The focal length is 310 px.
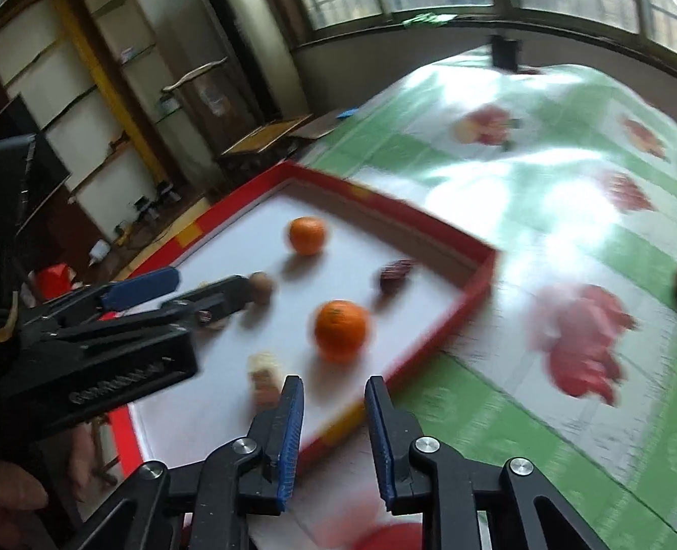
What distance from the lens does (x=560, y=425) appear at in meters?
0.120

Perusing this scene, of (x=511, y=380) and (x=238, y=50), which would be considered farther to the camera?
(x=238, y=50)

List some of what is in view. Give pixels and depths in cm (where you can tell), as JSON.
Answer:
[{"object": "brown round fruit", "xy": [262, 286], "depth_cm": 21.1}, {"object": "red-rimmed white tray", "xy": [473, 278]}, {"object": "dark red fruit", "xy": [396, 275], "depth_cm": 19.8}]

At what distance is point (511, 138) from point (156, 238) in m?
1.672

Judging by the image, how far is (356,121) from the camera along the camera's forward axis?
0.381 m

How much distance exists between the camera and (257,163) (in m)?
1.456

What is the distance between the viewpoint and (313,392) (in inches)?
6.69

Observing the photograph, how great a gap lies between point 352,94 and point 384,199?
1.746 meters

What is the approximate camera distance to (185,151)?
1711 mm

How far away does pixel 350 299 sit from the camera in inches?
8.28

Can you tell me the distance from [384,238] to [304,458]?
0.563 ft

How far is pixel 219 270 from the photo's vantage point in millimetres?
277

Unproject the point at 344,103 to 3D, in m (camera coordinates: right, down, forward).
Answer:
(0.045, -1.082, 1.741)

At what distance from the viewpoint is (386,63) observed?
136.0cm

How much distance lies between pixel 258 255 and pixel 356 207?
0.099 meters

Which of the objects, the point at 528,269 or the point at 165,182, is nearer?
the point at 528,269

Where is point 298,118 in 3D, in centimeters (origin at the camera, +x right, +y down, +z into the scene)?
(-20.7, -85.3, 153.0)

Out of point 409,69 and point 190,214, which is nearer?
point 409,69
